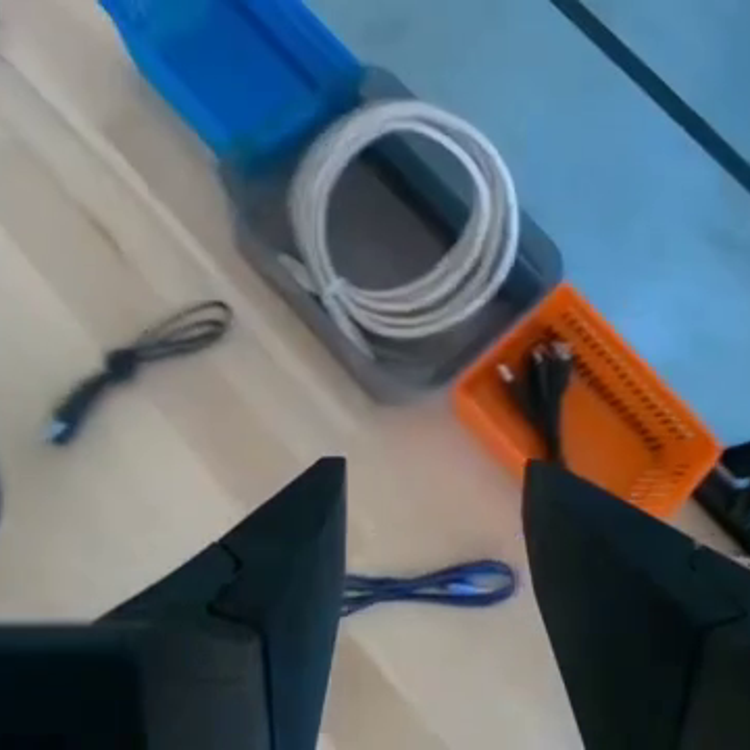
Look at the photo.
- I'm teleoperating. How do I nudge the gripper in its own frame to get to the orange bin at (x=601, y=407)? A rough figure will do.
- You'd move 6 inches right, 5 inches down and 14 inches forward.
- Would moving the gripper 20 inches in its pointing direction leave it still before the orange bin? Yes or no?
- No.
